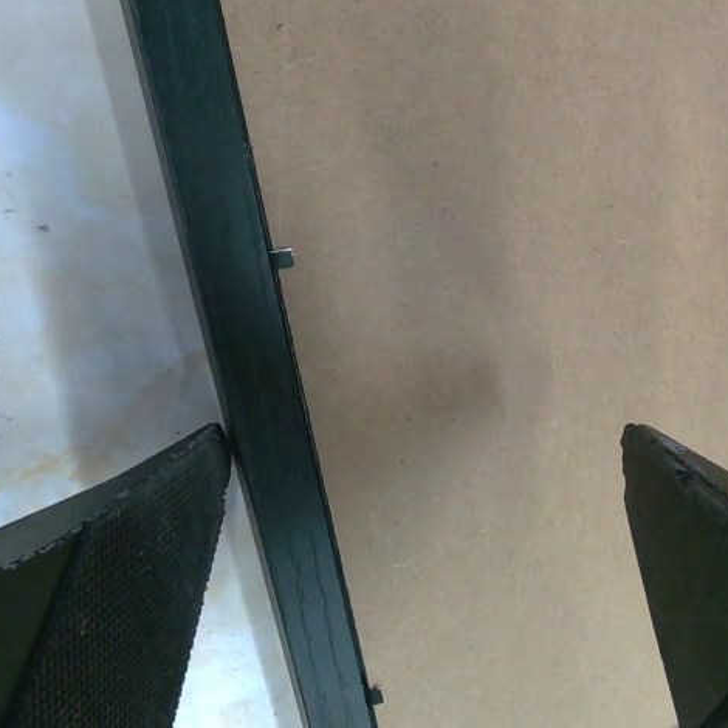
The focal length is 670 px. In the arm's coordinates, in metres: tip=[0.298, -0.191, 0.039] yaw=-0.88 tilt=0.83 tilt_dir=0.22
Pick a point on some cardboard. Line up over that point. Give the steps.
Cardboard: at (645, 200)
Where the gripper would land: (394, 425)
Error right in the image ≈ 0.075 m
Error up in the image ≈ 0.058 m
Image right, in the arm's axes = (cos(yaw), sin(yaw)) = (cos(-0.88), sin(-0.88)) = (0.637, -0.771)
Image up, in the arm's axes = (-sin(yaw), cos(yaw)) = (0.771, 0.637)
Move = error right × image right + error up × image up = 0.075 × (0.637, -0.771) + 0.058 × (0.771, 0.637) = (0.092, -0.021) m
Target = tip + move = (0.298, -0.191) + (0.092, -0.021) = (0.390, -0.212) m
Length of the move = √(0.092² + (-0.021)²) = 0.094 m
Already lined up (within 0.02 m)? 0.094 ≥ 0.02, so no
